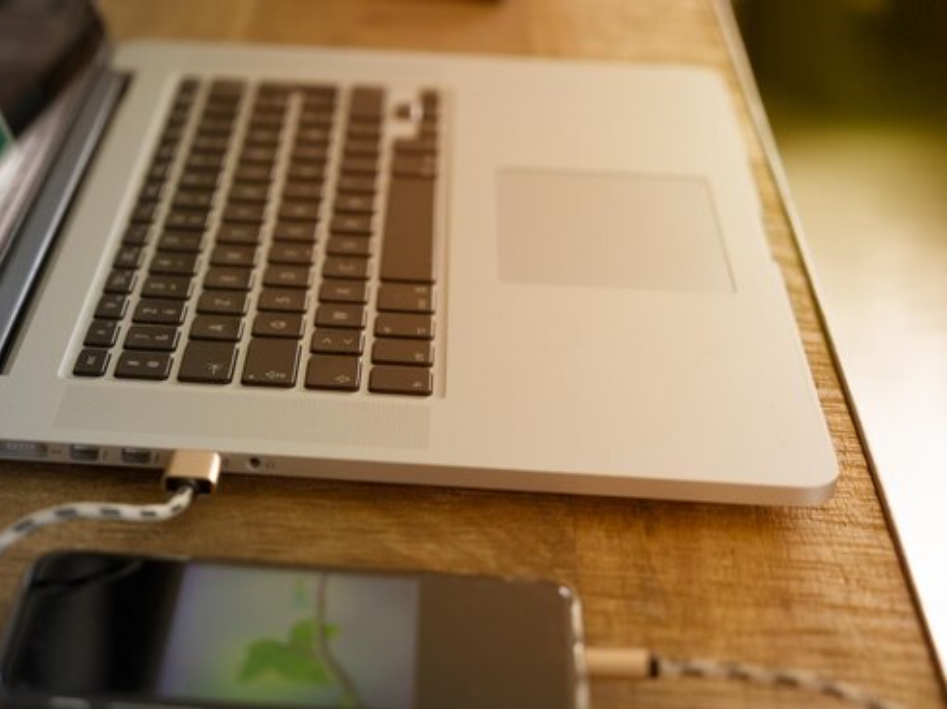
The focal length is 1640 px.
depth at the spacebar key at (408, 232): 53.2 centimetres
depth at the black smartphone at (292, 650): 42.6 centimetres
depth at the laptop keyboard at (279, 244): 52.6 centimetres
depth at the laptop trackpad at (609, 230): 53.3 centimetres
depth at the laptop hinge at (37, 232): 52.8 centimetres
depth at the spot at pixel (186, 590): 43.8 centimetres
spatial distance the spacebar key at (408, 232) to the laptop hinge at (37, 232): 12.0 centimetres
